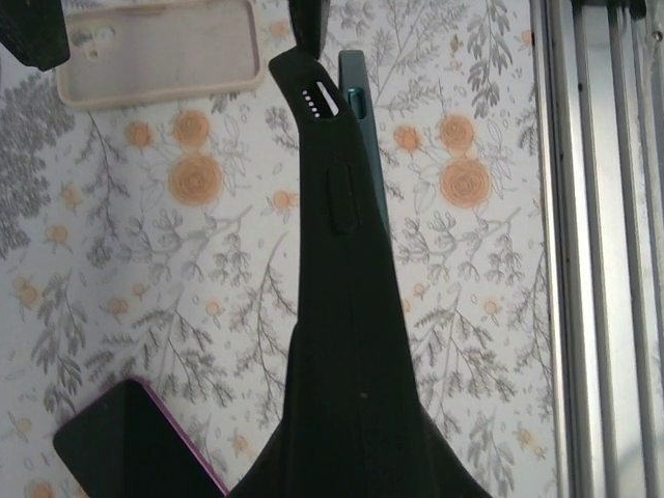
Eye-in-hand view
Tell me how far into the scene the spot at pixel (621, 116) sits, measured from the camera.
About 13.8 in.

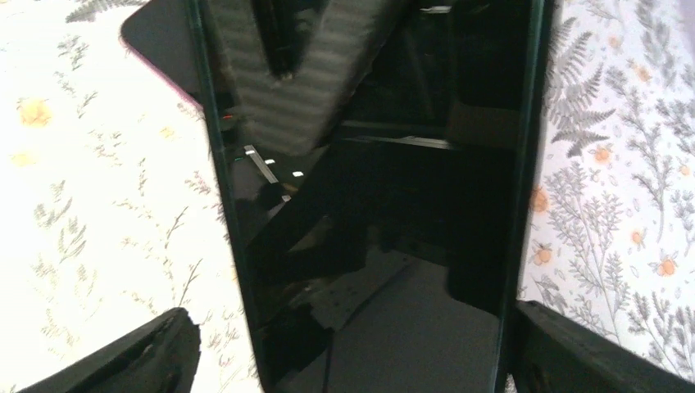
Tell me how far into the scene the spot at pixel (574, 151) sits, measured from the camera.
About 11.6 in.

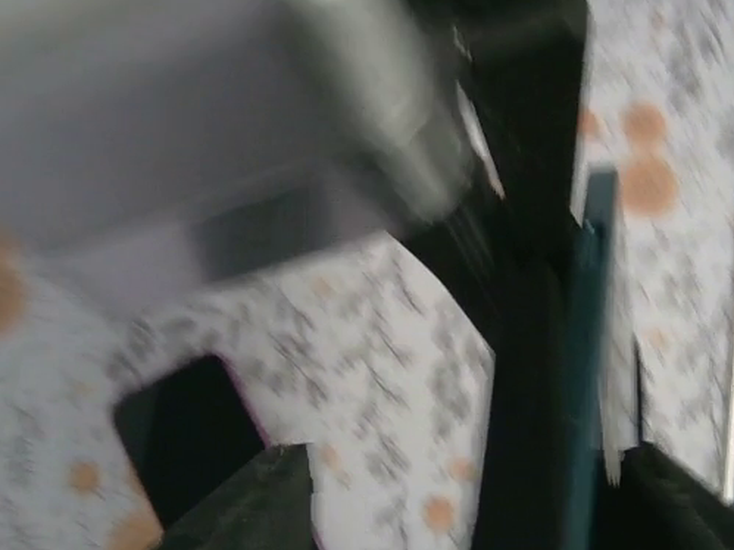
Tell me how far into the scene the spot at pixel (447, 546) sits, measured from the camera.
About 14.1 in.

